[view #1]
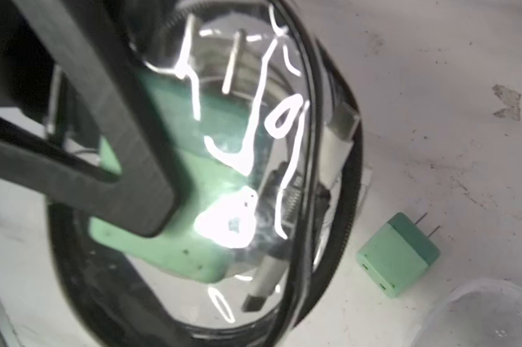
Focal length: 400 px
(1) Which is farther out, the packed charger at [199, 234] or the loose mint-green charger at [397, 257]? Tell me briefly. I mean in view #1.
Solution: The loose mint-green charger sits farther back.
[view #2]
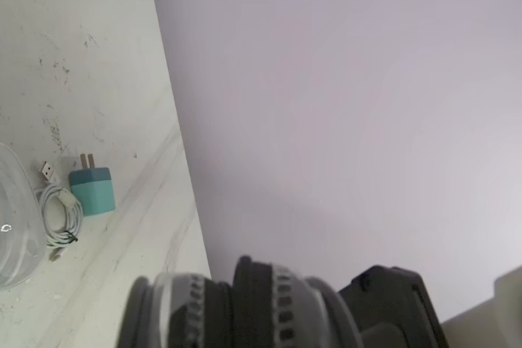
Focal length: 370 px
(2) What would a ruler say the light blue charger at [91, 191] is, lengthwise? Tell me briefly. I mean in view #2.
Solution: I make the light blue charger at [91, 191] about 6.5 centimetres.
